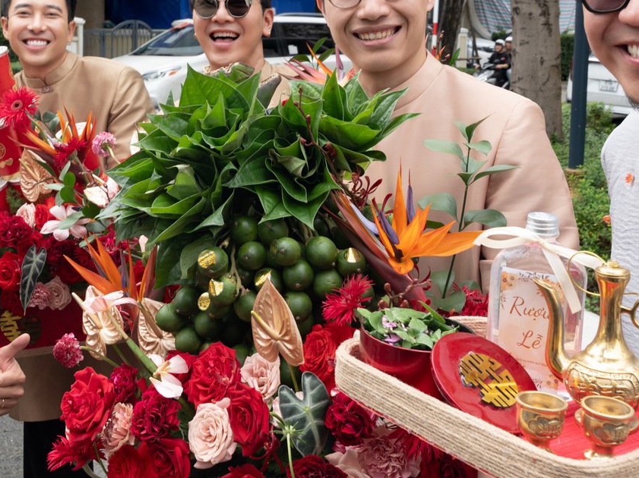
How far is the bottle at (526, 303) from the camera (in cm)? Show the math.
Endpoints: (550, 212), (538, 388)
True span ≈ 15.6 cm
Span in pixels = sqrt((550 - 538)^2 + (388 - 212)^2) = 176 px
Focal length ≈ 1010 px
Depth = focal length * true span / span in pixels = 1010 * 15.6 / 176 = 89.5 cm
